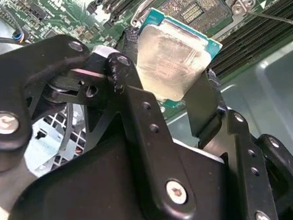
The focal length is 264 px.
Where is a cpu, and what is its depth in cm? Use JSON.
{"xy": [171, 57], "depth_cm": 14.5}
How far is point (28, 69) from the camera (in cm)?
8.0
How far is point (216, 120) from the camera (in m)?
0.123
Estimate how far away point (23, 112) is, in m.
0.066
